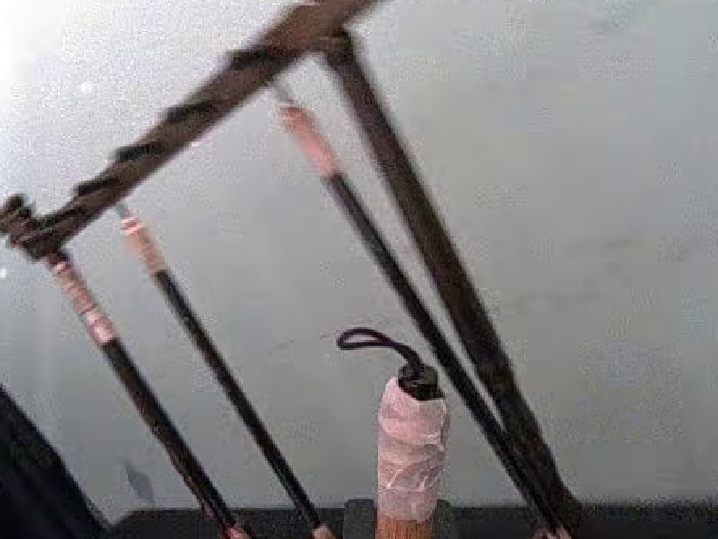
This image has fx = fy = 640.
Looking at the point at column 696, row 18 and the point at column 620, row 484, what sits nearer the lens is the point at column 696, row 18.
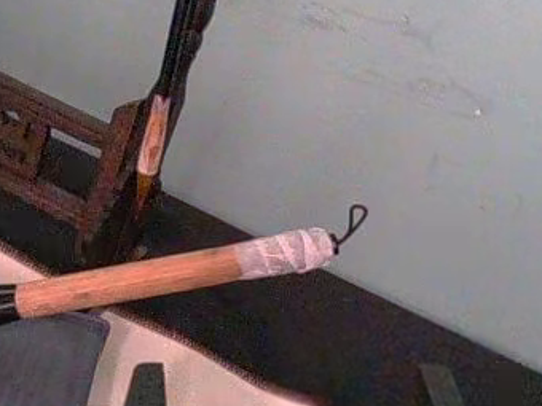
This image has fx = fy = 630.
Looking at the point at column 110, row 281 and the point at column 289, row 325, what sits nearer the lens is the point at column 110, row 281.
